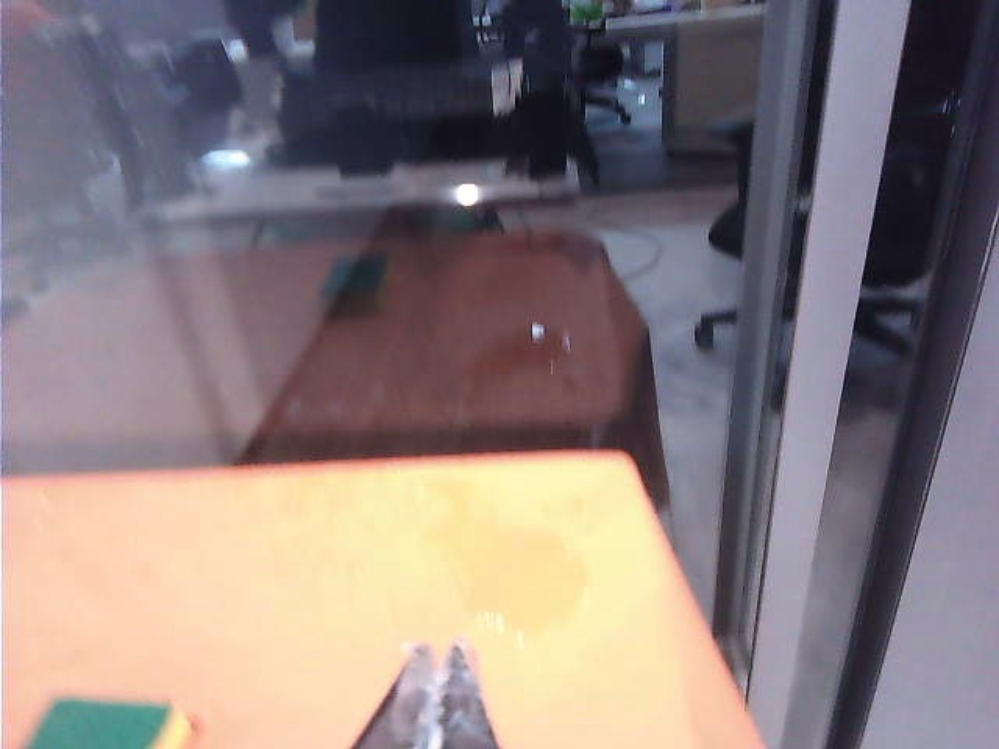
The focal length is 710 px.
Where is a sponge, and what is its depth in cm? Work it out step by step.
Pixel: (103, 726)
Edge pixels: (39, 723), (186, 723)
Size in pixels = 186 − 39 = 147 px
Real size ≈ 7.1 cm
Depth = focal length × real size / size in pixels = 710 × 7.1 / 147 = 34.3 cm
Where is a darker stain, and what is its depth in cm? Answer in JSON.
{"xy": [523, 570], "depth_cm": 45.4}
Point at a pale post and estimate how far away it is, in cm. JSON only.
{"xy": [796, 392], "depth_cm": 47.2}
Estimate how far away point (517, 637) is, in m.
0.409
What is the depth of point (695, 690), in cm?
37.4
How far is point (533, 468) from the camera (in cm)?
54.3
